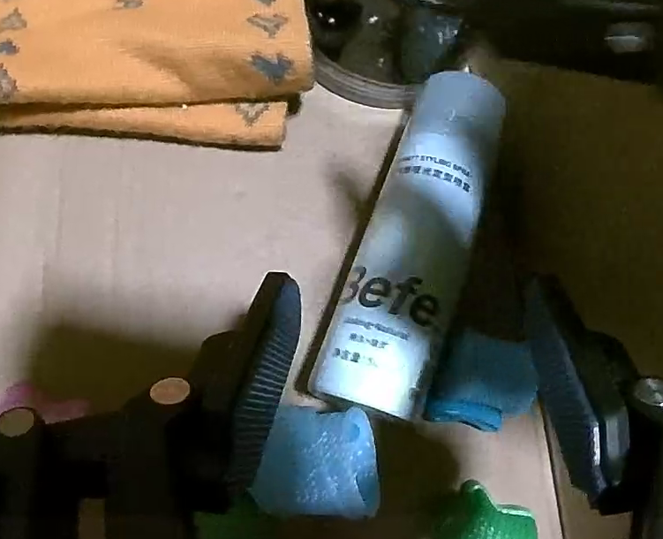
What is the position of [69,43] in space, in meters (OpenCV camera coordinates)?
(-0.095, -0.072, 0.163)

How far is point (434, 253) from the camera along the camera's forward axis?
161 mm

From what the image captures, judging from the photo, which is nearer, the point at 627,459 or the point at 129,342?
the point at 627,459

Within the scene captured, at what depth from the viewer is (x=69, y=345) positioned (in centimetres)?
16.5

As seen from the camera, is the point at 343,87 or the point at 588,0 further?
the point at 343,87

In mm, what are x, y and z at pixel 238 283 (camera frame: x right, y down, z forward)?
(-31, 5, 182)

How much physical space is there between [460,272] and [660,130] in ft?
0.244

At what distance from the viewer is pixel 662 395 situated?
72mm

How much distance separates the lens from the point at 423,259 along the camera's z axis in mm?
159

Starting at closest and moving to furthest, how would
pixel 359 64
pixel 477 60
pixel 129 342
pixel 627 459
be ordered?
pixel 627 459
pixel 129 342
pixel 359 64
pixel 477 60

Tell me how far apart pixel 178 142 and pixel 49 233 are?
0.058 meters

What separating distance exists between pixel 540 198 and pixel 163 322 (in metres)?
0.138

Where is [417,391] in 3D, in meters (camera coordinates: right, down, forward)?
(0.023, 0.036, 0.153)

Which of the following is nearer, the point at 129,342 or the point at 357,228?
the point at 129,342

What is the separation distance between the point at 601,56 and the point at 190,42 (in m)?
0.135

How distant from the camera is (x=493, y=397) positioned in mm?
166

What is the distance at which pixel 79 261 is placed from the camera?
0.172 metres

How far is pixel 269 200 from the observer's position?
19.2 centimetres

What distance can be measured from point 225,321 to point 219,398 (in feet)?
0.320

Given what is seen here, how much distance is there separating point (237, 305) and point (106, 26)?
0.352 ft

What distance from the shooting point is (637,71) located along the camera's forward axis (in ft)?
0.242

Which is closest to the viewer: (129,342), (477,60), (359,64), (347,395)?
(347,395)

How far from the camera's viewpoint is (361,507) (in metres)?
0.143
